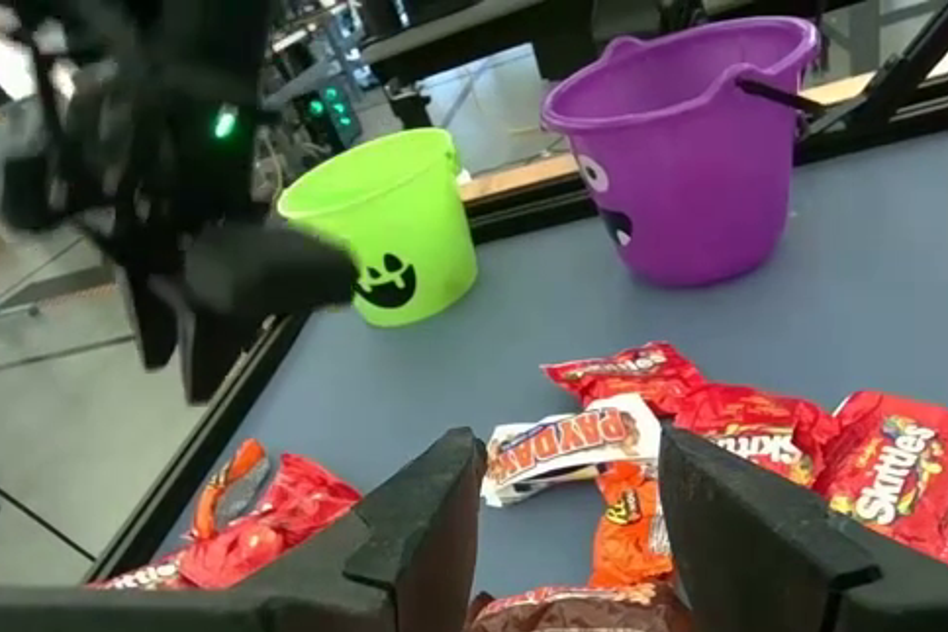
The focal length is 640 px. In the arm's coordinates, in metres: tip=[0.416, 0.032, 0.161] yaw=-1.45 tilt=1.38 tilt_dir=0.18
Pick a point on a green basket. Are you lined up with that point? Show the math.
Green basket: at (392, 243)
Where the gripper would land if lowered vertically: below the image
Offset right in the image ~ -0.125 m
Offset up in the image ~ 0.359 m
Image right, in the arm's axes = (cos(yaw), sin(yaw)) = (cos(-1.45), sin(-1.45)) = (0.121, -0.993)
Image up, in the arm's axes = (-sin(yaw), cos(yaw)) = (0.993, 0.121)
Move = offset right * image right + offset up * image up = -0.125 * (0.121, -0.993) + 0.359 * (0.993, 0.121) = (0.341, 0.168) m
Goal = tip + move = (0.416, 0.032) + (0.341, 0.168) = (0.757, 0.200) m
Distance to move = sqrt(0.341**2 + 0.168**2) = 0.380 m
Lined up (within 0.02 m)? 0.380 >= 0.02, so no
